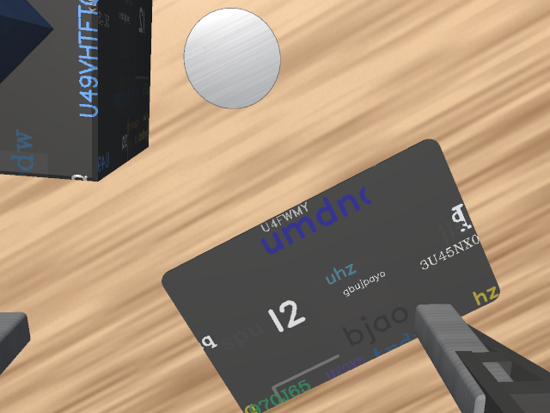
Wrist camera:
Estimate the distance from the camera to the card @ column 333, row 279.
5 inches.
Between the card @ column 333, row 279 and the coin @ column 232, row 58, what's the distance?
3 inches.
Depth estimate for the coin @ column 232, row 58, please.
5 inches.
